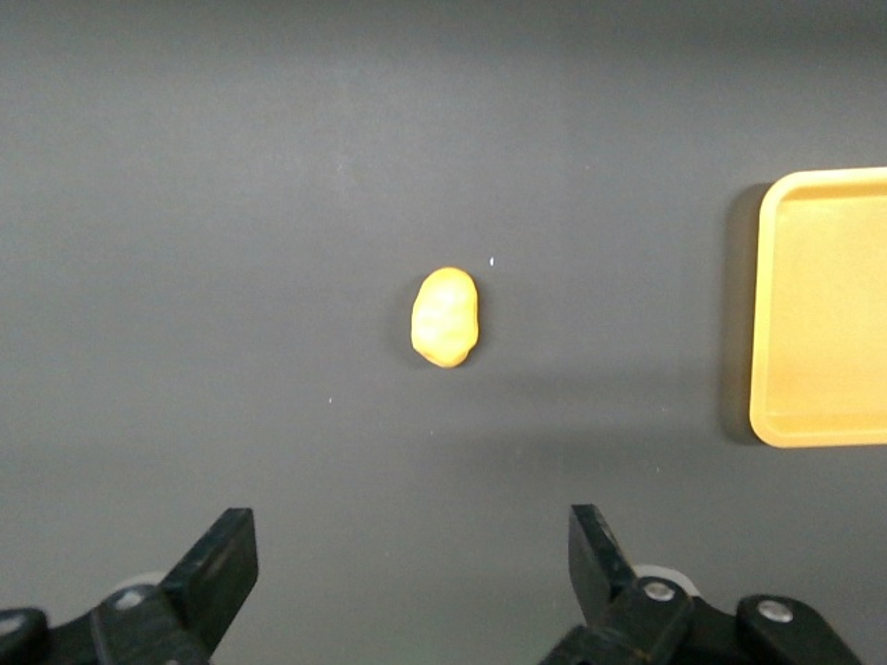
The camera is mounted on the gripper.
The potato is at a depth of 49.0cm.
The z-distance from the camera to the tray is 52.6cm.
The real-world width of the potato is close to 6.3cm.
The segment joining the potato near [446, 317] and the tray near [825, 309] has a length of 37.6cm.
